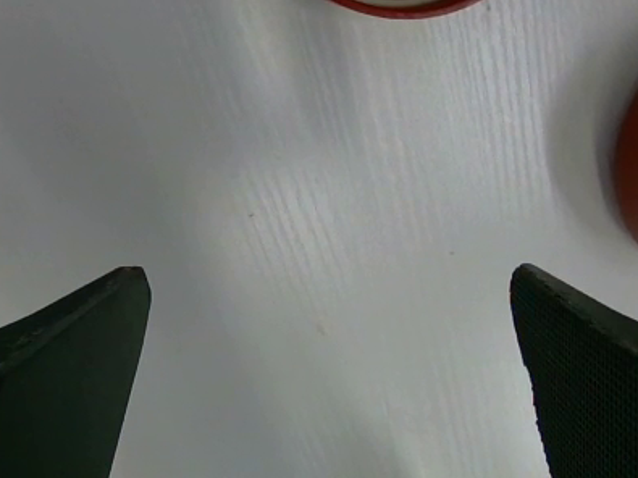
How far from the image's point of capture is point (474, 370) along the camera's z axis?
0.954 ft

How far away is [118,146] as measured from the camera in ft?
0.728

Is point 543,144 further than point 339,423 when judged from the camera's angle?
No

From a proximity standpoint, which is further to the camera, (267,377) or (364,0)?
(267,377)

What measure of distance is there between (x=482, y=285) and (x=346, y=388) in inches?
2.92

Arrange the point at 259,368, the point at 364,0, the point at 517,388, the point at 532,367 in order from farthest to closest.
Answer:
the point at 517,388, the point at 259,368, the point at 364,0, the point at 532,367

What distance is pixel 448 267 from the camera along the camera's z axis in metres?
0.268

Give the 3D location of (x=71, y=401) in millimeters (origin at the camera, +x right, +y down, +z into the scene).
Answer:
(-42, 28, 109)

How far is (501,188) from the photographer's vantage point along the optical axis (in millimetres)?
259

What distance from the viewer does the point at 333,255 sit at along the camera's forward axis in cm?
25.5

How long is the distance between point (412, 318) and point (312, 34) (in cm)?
12.7

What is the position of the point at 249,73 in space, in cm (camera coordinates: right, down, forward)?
(-2.5, -5.9, 22.2)

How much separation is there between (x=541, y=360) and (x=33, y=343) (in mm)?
95

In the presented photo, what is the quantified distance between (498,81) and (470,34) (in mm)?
22

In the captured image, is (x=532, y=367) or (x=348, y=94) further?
(x=348, y=94)

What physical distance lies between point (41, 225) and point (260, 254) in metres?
0.081

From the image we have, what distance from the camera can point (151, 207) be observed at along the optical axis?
0.763 feet

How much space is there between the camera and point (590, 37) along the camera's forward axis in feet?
0.795

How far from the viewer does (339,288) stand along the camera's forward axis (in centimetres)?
26.1

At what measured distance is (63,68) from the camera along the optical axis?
0.685ft

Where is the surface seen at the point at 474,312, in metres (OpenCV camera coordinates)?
(0.068, 0.032, 0.279)

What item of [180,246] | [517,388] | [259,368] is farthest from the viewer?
[517,388]

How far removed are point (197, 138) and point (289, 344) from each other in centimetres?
9.5
